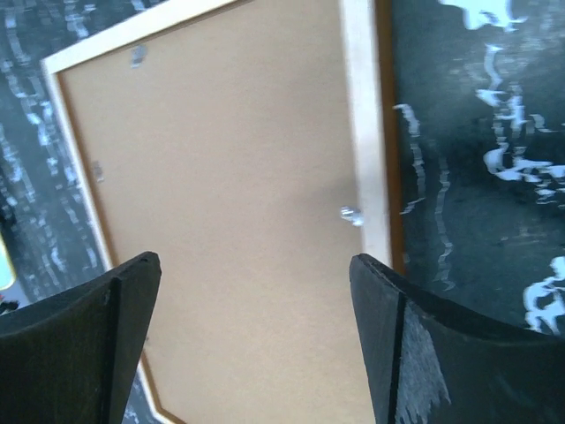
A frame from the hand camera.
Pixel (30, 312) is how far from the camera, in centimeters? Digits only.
9
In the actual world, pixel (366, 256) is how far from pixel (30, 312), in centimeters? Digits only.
10
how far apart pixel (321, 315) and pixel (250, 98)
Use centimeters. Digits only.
15
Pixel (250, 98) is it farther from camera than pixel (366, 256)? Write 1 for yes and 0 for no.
1
